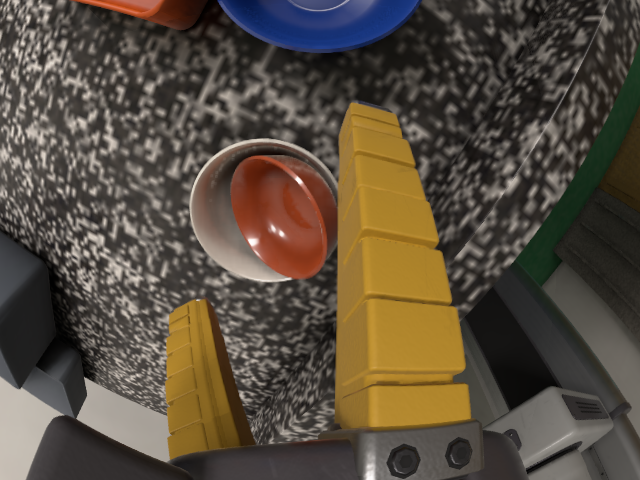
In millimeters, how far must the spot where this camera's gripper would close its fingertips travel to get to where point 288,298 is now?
99

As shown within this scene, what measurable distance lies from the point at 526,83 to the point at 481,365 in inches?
27.95

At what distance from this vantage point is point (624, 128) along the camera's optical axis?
3.168 ft

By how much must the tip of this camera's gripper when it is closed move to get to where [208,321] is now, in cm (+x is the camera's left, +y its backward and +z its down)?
(4.9, 1.8, 2.0)

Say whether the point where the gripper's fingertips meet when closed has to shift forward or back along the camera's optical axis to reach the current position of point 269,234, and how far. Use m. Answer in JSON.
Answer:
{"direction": "forward", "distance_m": 0.044}

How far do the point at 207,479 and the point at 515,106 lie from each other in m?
0.200

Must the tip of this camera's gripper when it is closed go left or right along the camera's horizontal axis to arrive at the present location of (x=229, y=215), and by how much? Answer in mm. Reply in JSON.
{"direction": "left", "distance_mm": 57}

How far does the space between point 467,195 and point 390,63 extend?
0.088 meters

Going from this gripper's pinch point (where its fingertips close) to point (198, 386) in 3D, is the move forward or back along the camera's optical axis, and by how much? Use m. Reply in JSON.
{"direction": "back", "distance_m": 0.049}

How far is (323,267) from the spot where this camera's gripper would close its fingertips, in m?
0.078

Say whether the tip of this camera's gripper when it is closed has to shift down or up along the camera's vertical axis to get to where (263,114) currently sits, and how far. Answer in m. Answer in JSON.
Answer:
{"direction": "up", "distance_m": 0.089}

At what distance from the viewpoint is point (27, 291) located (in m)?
0.172

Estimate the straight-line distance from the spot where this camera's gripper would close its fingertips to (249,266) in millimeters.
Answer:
58

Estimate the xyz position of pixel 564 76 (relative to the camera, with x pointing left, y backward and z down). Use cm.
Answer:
(-12.6, -10.3, -8.4)

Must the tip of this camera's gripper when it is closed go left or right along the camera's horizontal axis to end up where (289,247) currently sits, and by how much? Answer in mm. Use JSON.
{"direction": "left", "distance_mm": 19}

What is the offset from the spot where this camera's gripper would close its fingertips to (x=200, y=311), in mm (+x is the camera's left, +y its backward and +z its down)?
(56, 10, 18)

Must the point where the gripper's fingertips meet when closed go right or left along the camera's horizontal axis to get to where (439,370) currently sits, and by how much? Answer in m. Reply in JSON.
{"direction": "right", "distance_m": 0.018}

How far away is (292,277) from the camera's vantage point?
16.6cm

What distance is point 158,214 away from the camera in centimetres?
19.3

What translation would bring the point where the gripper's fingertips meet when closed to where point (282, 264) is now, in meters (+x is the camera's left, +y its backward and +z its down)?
(0.022, -0.035, -0.001)
